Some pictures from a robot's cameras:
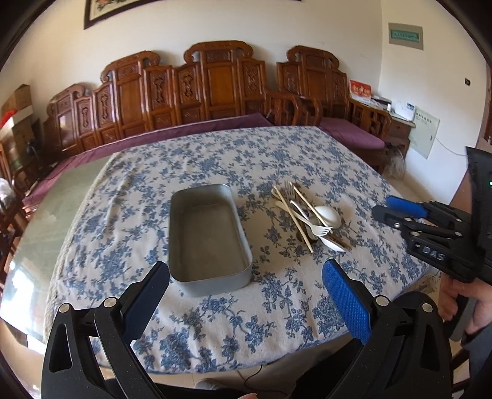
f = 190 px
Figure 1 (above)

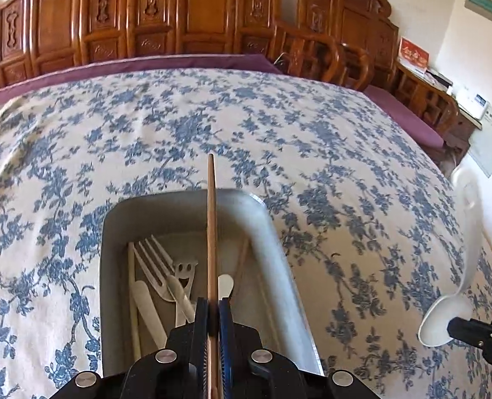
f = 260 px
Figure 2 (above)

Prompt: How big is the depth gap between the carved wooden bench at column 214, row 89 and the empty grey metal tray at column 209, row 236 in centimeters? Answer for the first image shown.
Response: 83.3 cm

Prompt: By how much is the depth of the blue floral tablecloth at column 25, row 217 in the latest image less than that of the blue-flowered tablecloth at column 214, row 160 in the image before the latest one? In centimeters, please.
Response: 36.7 cm

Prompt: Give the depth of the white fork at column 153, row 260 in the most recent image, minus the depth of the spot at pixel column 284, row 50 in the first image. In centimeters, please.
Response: -91.6 cm

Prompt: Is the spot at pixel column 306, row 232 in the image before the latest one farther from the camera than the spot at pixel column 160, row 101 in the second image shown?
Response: no

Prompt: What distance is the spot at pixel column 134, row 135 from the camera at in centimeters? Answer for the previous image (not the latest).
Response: 117.6 cm

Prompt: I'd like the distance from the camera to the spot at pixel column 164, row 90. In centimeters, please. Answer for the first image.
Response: 110.5 cm

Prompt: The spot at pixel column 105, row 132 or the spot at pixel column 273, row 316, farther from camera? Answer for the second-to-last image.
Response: the spot at pixel column 105, row 132

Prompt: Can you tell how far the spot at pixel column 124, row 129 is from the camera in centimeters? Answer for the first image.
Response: 116.1 cm

